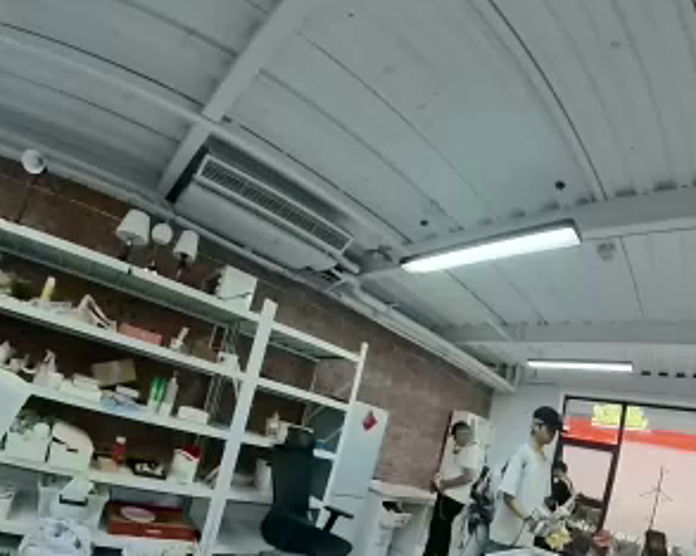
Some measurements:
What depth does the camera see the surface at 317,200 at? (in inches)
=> about 113in
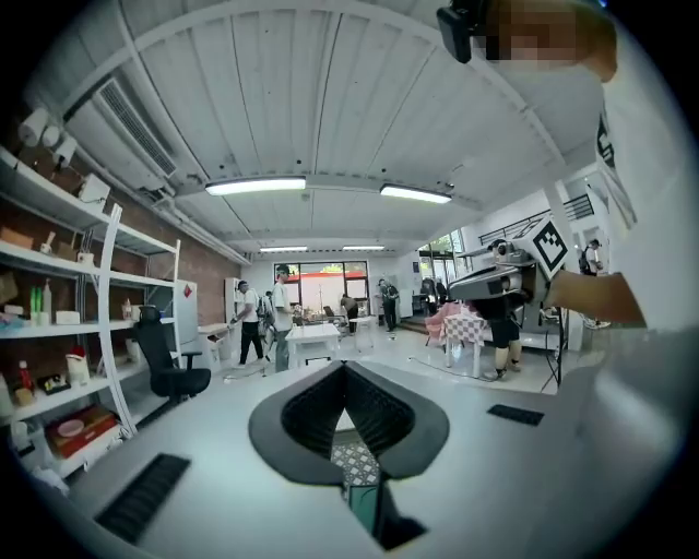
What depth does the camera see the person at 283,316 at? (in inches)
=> about 83in
